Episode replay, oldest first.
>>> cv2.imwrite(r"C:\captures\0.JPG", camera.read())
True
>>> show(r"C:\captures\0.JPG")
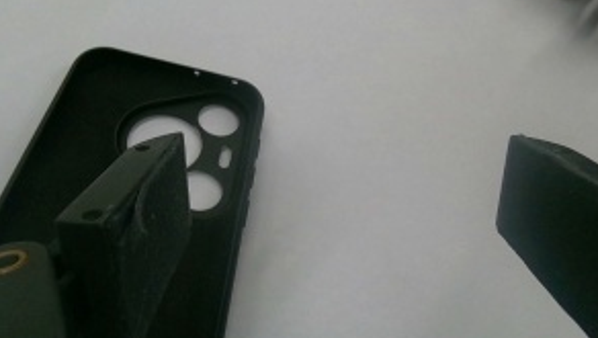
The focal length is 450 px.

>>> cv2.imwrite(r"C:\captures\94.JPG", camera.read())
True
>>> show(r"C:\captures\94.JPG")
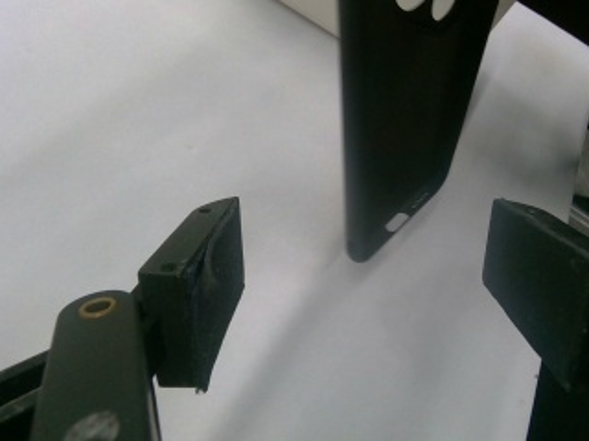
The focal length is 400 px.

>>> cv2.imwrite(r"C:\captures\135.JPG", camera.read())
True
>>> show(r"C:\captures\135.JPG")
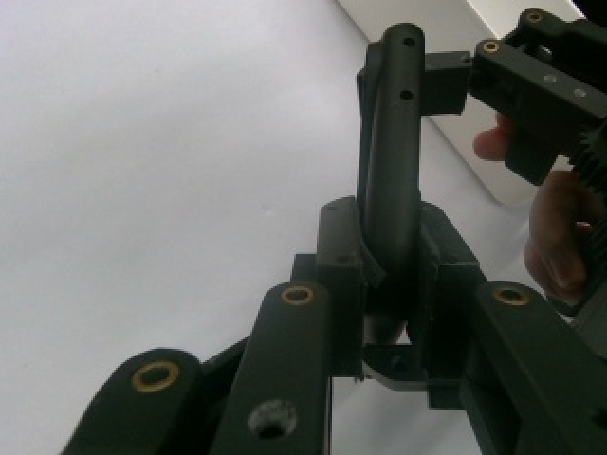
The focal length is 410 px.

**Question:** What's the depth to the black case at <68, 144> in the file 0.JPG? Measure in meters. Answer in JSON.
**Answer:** {"value_m": 0.166}

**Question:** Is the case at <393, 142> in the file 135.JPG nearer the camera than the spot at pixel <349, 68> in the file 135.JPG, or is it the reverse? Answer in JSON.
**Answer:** {"value": "case at <393, 142> in the file 135.JPG"}

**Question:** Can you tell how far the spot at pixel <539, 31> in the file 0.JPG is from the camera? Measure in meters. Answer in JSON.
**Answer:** {"value_m": 0.308}

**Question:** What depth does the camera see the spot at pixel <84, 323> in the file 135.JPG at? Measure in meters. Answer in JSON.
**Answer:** {"value_m": 0.229}

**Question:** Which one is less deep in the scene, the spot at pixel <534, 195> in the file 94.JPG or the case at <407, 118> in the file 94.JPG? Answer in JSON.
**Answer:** {"value": "case at <407, 118> in the file 94.JPG"}

